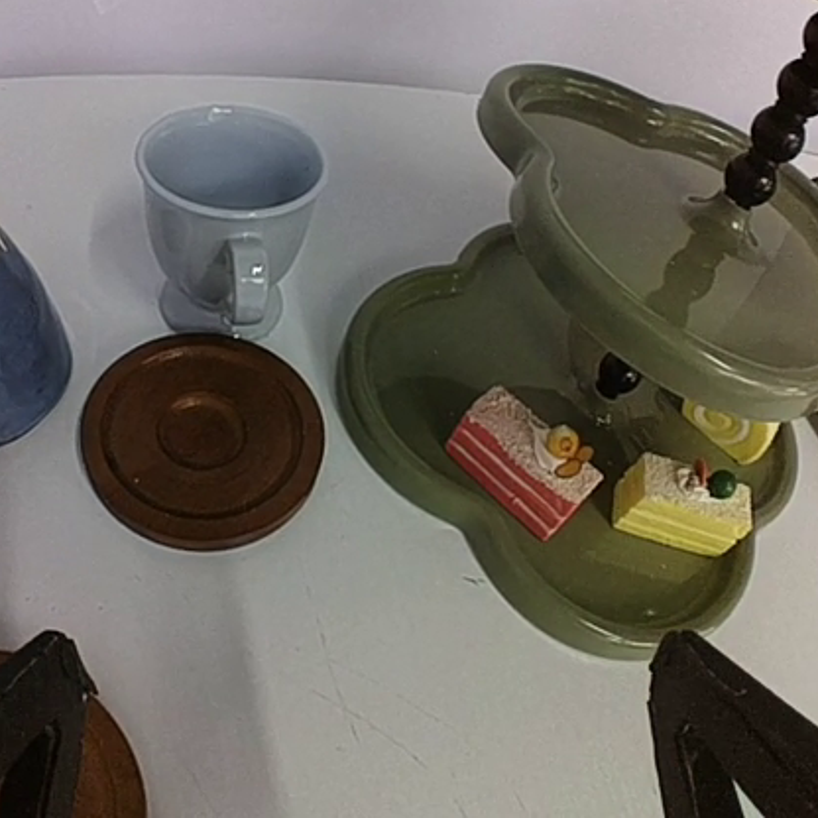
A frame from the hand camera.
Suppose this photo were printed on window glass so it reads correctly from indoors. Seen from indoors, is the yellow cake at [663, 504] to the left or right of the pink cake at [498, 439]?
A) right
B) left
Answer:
A
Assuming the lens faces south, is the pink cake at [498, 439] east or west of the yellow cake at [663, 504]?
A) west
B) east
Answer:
B
